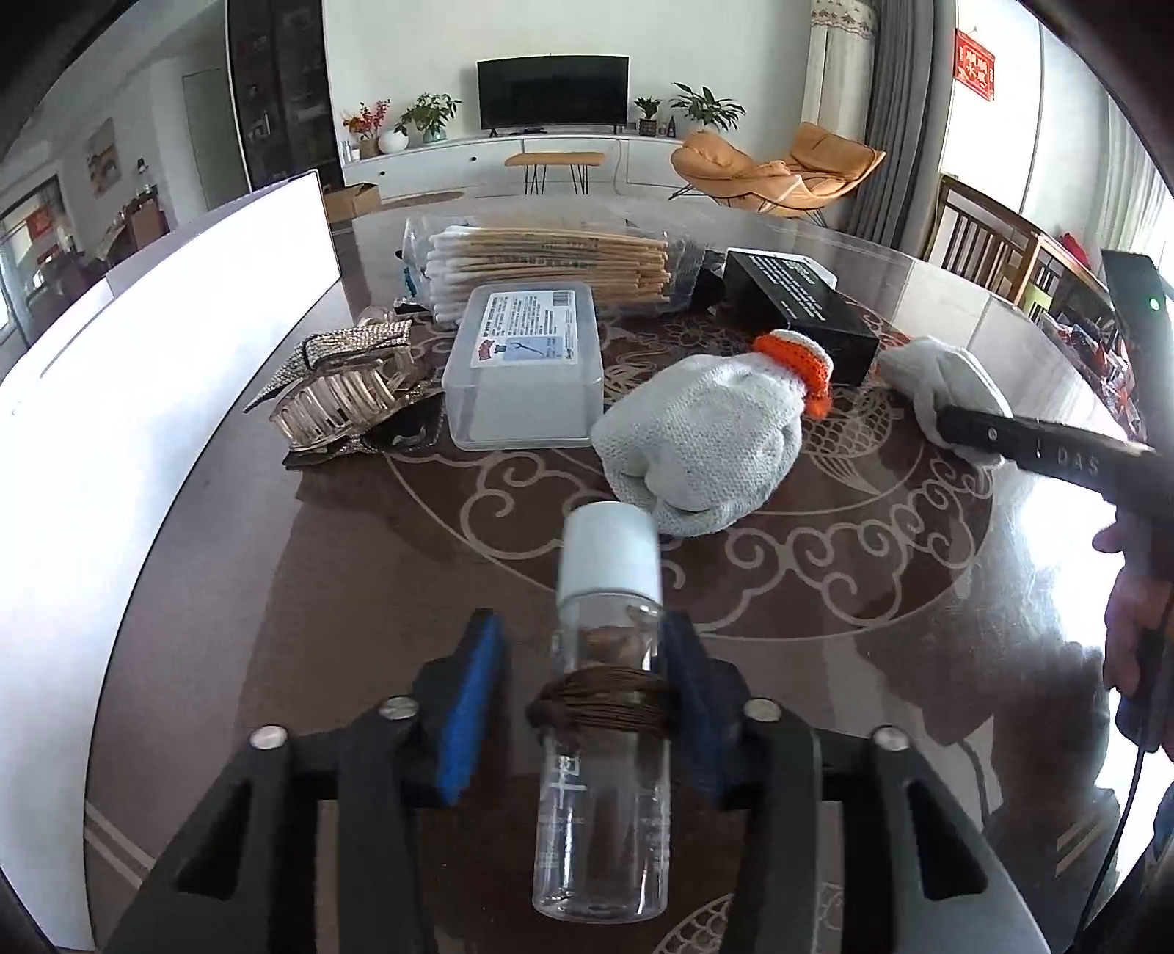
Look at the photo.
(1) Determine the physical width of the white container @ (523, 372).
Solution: 6.1 cm
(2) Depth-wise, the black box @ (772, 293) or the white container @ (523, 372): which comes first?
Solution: the white container
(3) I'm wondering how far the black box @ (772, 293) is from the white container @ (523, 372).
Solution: 14.9 cm
